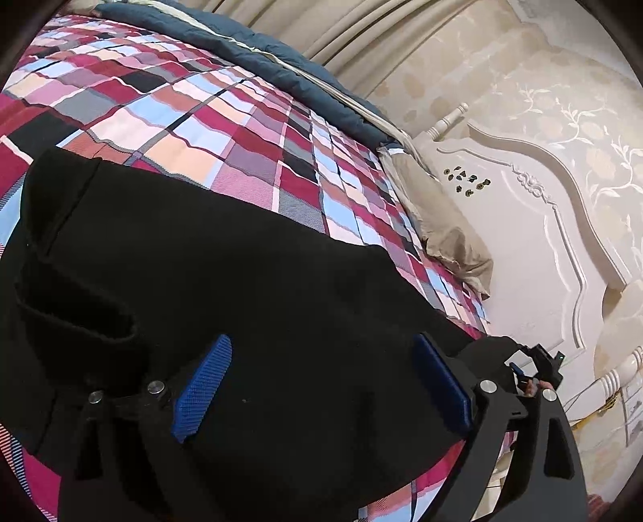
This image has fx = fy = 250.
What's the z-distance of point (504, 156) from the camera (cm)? 79.5
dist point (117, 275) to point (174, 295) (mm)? 32
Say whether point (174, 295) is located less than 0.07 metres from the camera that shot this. no
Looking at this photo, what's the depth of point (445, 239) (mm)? 524
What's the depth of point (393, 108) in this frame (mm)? 1339
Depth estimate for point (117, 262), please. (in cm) 9.1
